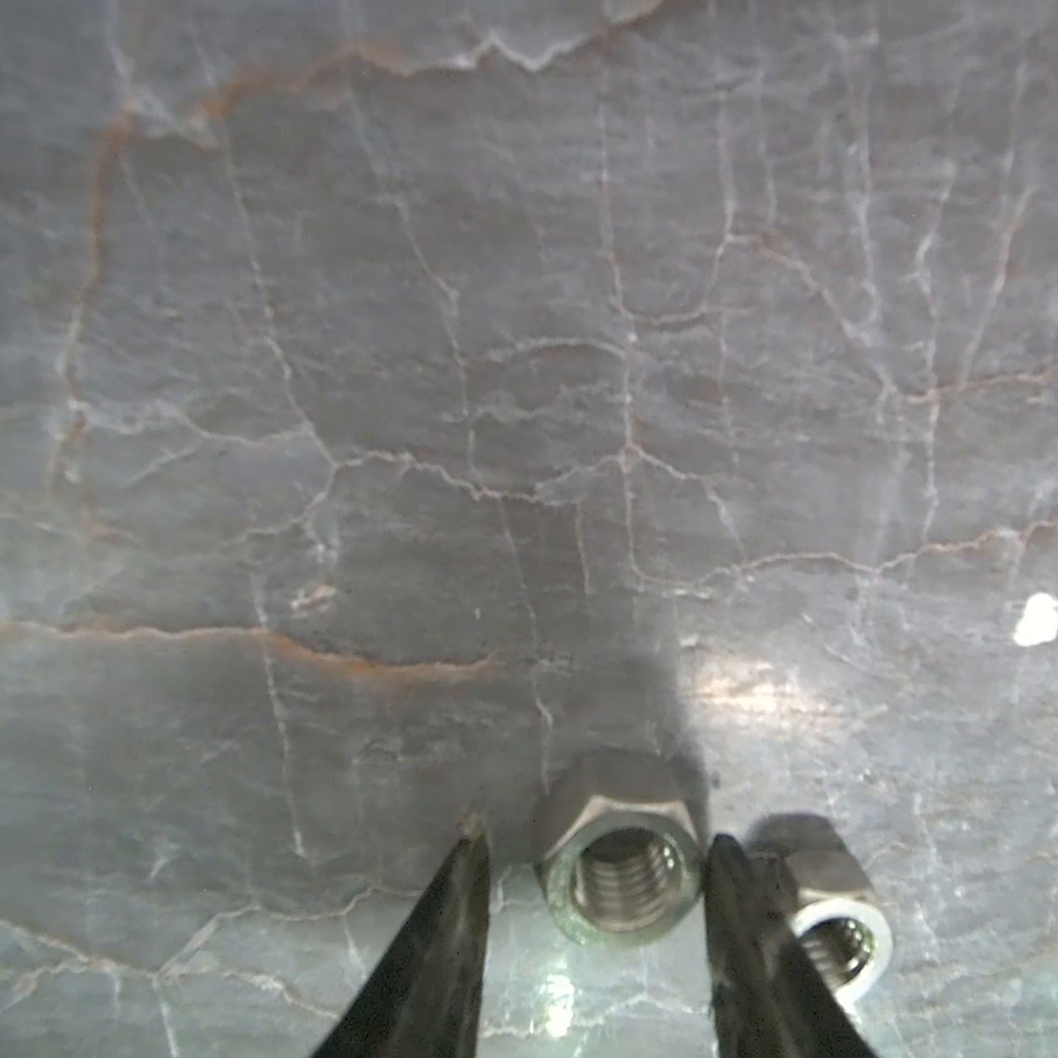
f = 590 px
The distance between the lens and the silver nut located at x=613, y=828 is 0.089 m.
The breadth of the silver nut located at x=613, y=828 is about 0.025 m.
